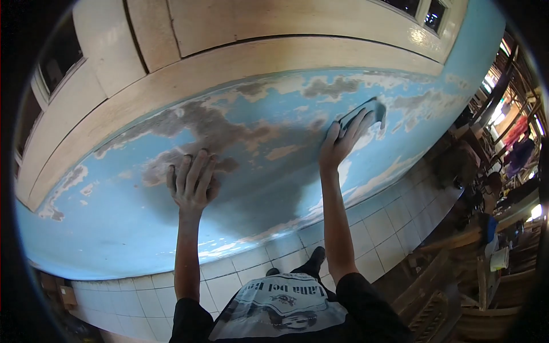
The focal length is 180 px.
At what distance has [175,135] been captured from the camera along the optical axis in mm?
194

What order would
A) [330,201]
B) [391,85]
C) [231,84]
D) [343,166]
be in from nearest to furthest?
[231,84]
[391,85]
[330,201]
[343,166]

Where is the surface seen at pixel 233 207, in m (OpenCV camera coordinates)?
(-0.138, 0.087, 0.464)

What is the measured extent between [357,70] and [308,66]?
0.287ft

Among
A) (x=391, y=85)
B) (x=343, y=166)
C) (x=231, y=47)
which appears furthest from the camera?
(x=343, y=166)

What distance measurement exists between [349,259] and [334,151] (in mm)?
244

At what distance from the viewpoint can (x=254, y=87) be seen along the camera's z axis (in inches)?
7.37

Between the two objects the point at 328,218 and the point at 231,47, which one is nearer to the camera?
the point at 231,47

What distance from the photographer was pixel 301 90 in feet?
0.714

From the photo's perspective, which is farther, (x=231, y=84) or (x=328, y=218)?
(x=328, y=218)

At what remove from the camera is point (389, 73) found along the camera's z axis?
231 millimetres

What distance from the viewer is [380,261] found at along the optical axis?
4.419ft

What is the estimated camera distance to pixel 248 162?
1.051ft

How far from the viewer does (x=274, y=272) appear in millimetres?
1285

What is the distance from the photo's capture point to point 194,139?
0.708ft

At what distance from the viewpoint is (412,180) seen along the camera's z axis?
1772 millimetres

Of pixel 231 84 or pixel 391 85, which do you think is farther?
pixel 391 85

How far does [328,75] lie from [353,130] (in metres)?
0.150

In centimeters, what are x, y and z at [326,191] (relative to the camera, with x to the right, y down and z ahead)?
(9.6, 3.6, 39.3)

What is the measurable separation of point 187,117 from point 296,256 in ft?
4.675

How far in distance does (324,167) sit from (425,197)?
6.808 feet

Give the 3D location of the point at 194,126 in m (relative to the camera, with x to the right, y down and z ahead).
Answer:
(-0.114, -0.062, 0.198)

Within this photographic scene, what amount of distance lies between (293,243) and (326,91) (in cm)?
137.9
